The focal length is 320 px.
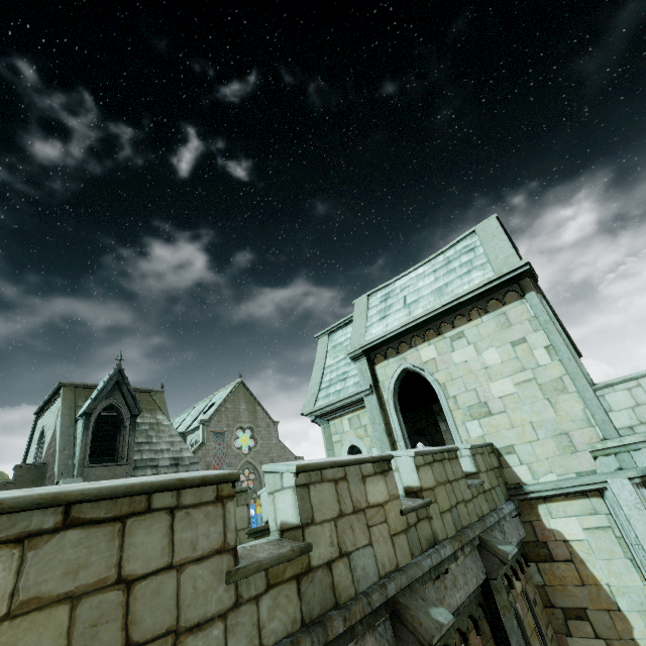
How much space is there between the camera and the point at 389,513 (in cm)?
477

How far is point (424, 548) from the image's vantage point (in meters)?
5.02

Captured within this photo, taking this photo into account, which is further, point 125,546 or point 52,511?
point 125,546

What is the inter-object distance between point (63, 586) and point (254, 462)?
43.2 meters

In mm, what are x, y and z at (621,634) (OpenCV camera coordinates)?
(6486, 6771, 7023)

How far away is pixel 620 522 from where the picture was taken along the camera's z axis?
24.0 feet

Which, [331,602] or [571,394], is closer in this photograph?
[331,602]

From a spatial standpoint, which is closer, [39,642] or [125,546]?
[39,642]

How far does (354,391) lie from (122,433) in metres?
15.5

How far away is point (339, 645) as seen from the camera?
3.21 m

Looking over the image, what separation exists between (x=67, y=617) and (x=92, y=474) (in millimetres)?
18763

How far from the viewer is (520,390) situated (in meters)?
9.31

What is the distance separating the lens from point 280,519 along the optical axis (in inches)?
151

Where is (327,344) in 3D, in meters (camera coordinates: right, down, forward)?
(0.24, 1.13, 16.81)

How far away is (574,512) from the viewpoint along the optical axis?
7.96 metres

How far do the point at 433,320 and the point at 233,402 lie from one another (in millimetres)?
37304

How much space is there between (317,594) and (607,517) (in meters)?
8.11

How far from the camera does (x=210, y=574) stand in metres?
2.73

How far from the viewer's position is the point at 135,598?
2.33m

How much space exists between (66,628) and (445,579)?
5086 millimetres

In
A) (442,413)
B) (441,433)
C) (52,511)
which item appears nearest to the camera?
(52,511)

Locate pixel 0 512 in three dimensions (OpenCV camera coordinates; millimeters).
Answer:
(-2018, 1184, 2021)

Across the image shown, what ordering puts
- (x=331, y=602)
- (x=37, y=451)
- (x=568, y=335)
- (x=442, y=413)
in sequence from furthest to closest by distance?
(x=37, y=451), (x=442, y=413), (x=568, y=335), (x=331, y=602)
